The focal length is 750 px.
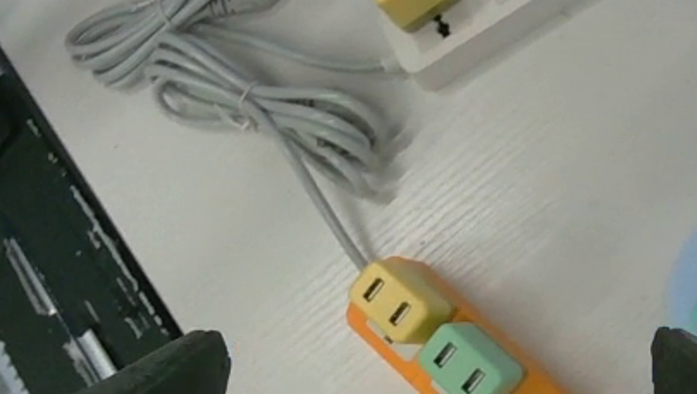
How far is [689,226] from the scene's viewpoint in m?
0.369

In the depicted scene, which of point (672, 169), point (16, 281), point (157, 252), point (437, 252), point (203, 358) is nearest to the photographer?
point (203, 358)

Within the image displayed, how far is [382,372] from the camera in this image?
0.428m

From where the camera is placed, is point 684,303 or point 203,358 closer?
point 203,358

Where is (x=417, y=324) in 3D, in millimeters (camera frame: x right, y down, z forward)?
(33, 60, 345)

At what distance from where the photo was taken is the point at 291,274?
466mm

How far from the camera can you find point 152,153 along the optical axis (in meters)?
0.529

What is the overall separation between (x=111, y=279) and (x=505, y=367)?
0.985 feet

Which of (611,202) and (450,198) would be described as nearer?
(611,202)

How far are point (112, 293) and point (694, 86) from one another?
0.390 meters

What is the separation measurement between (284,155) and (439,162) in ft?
0.294

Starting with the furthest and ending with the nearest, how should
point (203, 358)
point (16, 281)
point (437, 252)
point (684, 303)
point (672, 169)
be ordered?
point (16, 281)
point (437, 252)
point (672, 169)
point (684, 303)
point (203, 358)

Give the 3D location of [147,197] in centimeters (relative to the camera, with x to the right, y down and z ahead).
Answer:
(-13.4, 0.1, 52.5)

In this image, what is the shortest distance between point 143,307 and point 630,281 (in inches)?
12.38

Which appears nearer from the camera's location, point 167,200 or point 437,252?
point 437,252

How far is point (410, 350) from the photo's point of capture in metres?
0.382

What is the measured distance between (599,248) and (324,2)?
23.6 cm

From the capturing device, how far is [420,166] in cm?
44.1

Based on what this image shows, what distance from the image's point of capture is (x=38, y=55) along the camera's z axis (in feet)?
1.941

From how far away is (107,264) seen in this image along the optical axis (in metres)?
0.529

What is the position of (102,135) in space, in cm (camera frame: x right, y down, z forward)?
(-17.0, -4.2, 55.1)

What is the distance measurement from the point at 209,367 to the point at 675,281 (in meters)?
0.272

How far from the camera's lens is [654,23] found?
39.6cm
